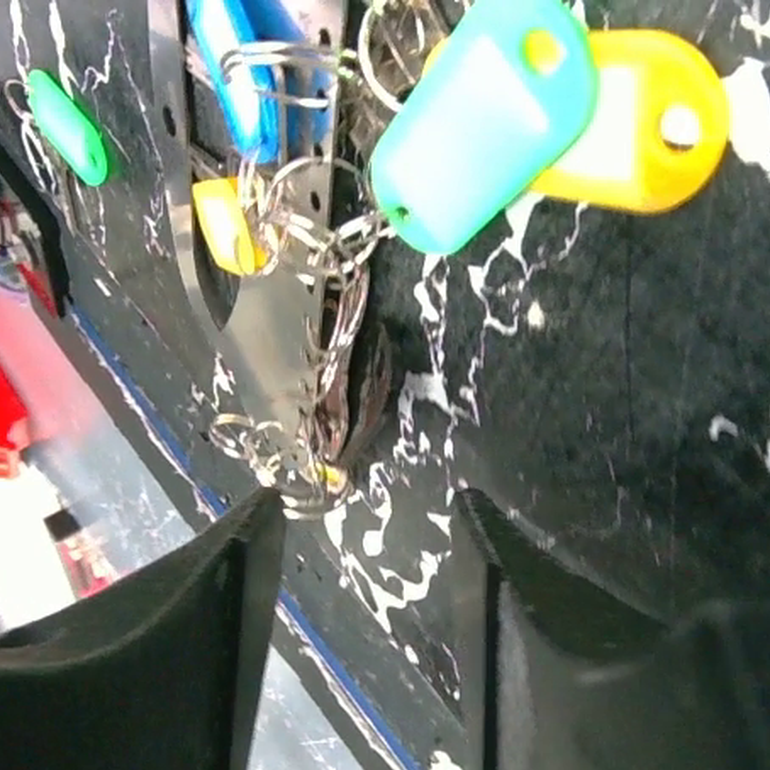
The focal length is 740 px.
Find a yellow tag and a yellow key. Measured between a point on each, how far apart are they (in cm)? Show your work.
Yellow tag: at (238, 255), depth ~ 17.3 cm
Yellow key: at (636, 165), depth ~ 9.5 cm
Gap in the image plane ~ 6.9 cm
Depth gap = 17.3 - 9.5 = 7.8 cm
Straight-line distance = sqrt(gap in the image plane**2 + depth gap**2) = sqrt(6.9**2 + 7.8**2) = 10.4 cm
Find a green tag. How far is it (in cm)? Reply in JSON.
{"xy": [63, 122], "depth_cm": 24.2}
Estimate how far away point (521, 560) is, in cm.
9.9
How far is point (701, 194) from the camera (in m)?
0.093
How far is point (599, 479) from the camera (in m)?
0.131
